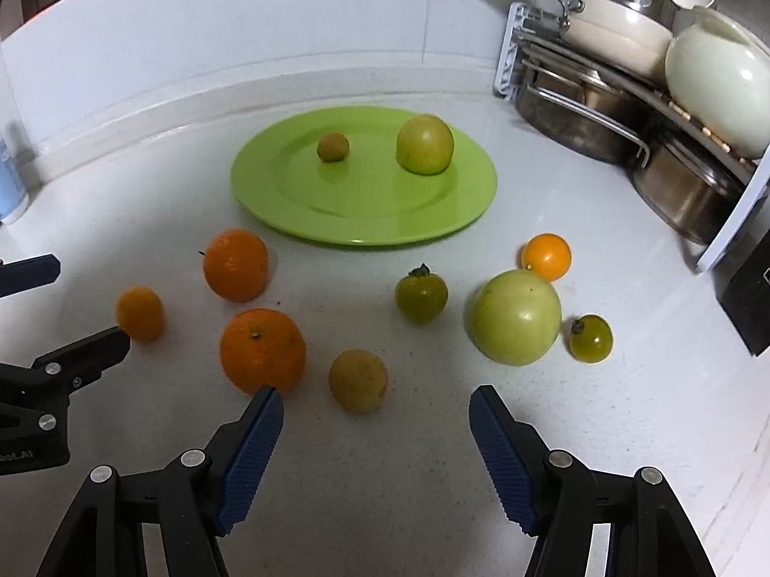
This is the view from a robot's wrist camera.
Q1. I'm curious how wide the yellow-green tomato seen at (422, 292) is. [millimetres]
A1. About 27 millimeters across.

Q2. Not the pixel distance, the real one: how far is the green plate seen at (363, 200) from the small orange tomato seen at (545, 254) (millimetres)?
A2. Approximately 138 millimeters.

